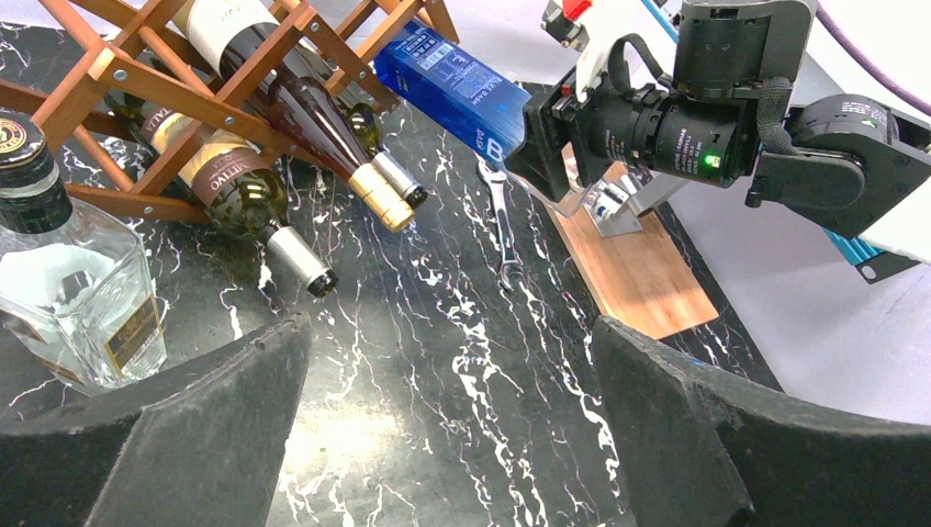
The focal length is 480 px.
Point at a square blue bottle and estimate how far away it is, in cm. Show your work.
Position in the image: (456, 88)
Edge pixels: (435, 120), (479, 61)
Apparent span = √((479 − 435)² + (120 − 61)²) = 74 px
Real span ≈ 7.4 cm
Depth = focal length × real span / apparent span = 480 × 7.4 / 74 = 48.0 cm
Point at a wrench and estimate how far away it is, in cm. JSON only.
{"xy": [505, 225], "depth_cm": 68.0}
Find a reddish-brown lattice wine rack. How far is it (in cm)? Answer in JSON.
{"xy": [110, 76], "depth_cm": 28.7}
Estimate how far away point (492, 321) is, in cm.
58.8
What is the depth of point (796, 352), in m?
0.75
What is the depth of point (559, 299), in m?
0.65
